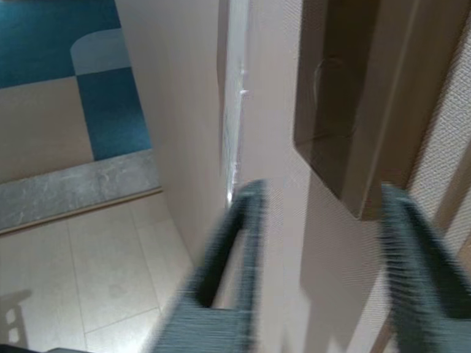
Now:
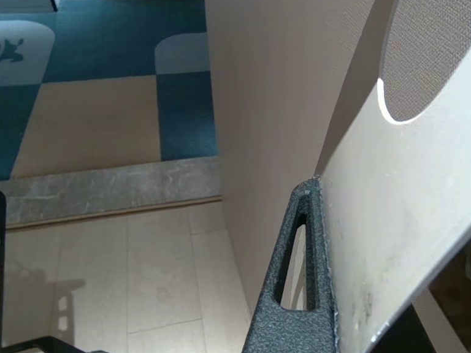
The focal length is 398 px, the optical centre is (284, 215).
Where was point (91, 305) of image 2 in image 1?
[42, 313]
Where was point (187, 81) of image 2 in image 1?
[110, 79]
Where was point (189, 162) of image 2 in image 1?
[123, 158]
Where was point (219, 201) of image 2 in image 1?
[161, 193]
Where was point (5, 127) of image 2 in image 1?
out of view
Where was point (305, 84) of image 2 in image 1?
[206, 39]
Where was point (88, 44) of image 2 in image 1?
out of view
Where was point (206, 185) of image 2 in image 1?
[145, 179]
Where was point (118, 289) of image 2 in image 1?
[68, 292]
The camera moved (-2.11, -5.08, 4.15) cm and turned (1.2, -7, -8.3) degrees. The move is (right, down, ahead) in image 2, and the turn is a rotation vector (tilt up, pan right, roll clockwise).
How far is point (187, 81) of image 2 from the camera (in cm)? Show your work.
In image 1: (110, 79)
Lens distortion: small
Corrected for the turn = (110, 79) rotated by (-1.2, 7, 8.3) degrees = (186, 74)
Disparity in y = 74 - 81 = -7 px, too small to triangulate
Estimated depth ≈ 197.2 cm
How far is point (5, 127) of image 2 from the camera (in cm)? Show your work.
In image 1: out of view, so can't triangulate
Estimated depth ≈ 166.0 cm
